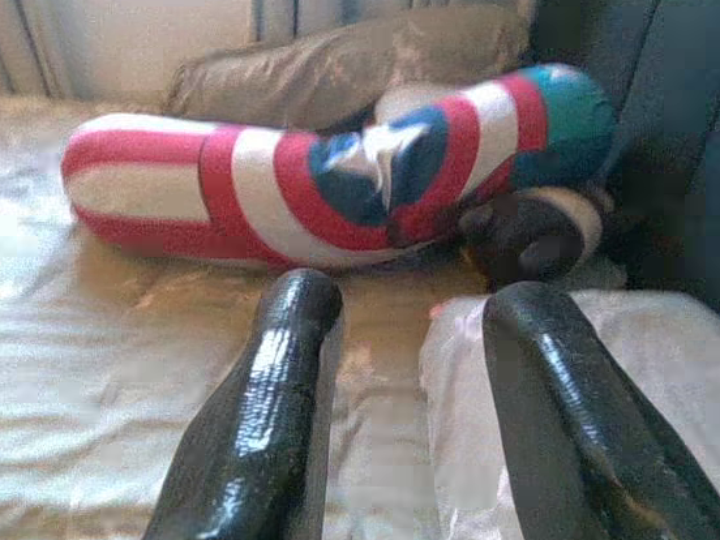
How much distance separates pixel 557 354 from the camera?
7.4 centimetres

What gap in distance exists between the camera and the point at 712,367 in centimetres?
50.5

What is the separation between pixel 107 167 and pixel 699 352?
73.6 centimetres

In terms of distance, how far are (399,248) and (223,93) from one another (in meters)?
0.648

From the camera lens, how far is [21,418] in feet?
1.705

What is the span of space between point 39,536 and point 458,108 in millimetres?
665

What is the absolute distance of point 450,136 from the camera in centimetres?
70.8

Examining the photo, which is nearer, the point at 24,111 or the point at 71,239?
the point at 71,239

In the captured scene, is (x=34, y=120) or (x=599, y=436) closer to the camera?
(x=599, y=436)

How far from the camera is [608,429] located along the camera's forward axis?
61 millimetres

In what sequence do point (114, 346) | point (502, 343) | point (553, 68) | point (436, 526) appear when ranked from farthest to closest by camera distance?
1. point (553, 68)
2. point (114, 346)
3. point (436, 526)
4. point (502, 343)

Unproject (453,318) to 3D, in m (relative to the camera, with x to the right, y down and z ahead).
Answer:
(0.106, 0.056, 0.593)

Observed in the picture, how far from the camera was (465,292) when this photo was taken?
0.743 m

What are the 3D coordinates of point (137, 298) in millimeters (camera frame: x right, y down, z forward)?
(-291, 37, 695)

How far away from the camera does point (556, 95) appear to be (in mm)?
731

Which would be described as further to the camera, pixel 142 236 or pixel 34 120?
pixel 34 120

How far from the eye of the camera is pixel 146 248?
28.45 inches

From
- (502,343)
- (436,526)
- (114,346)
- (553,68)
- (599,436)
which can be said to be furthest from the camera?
(553,68)

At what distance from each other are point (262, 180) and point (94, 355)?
285 millimetres

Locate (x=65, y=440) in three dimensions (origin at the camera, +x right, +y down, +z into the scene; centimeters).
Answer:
(-28.0, 16.2, 50.2)

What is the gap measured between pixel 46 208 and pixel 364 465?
678 mm

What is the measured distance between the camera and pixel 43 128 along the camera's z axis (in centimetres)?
111.5

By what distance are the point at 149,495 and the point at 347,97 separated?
35.81 inches
